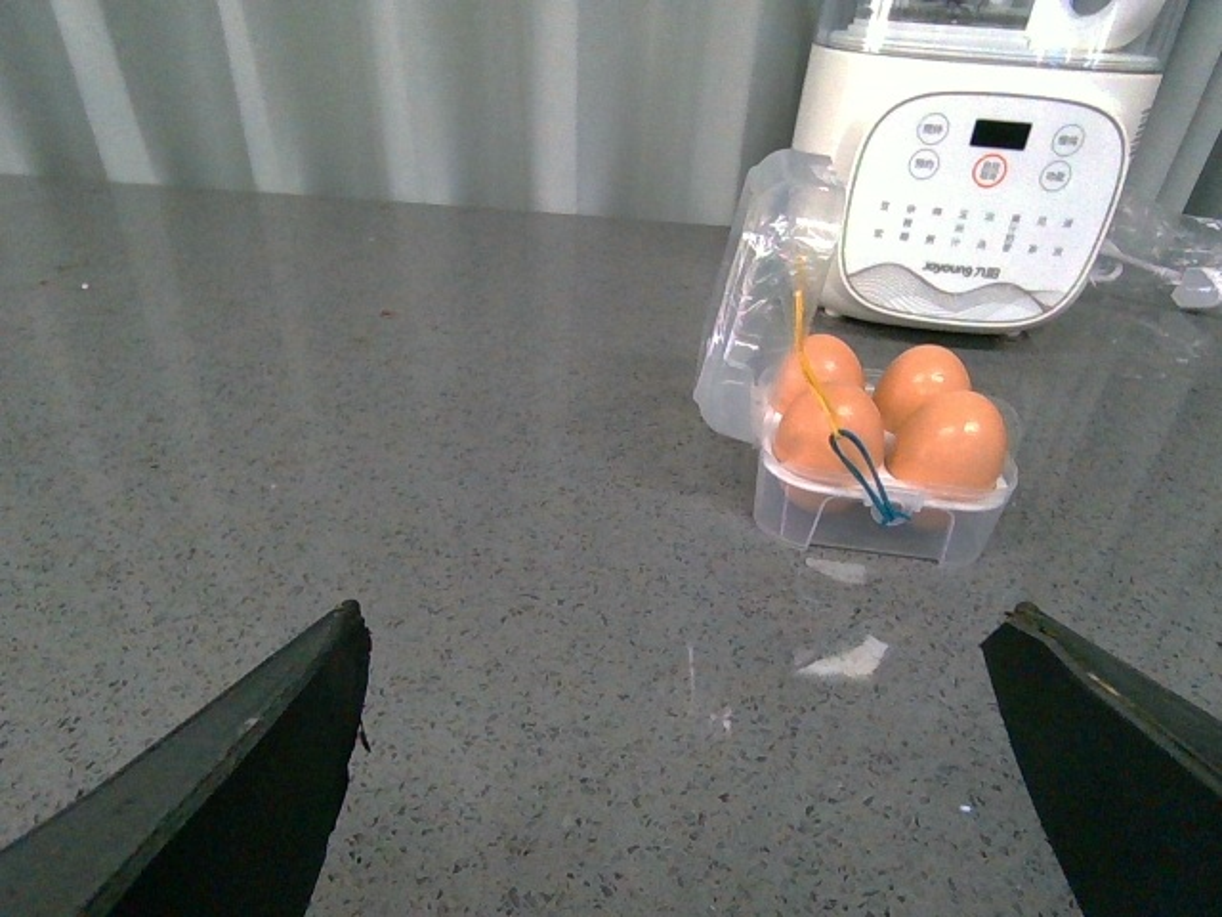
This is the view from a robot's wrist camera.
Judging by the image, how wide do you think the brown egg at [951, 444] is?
The real-world width of the brown egg at [951, 444] is close to 4.1 centimetres.
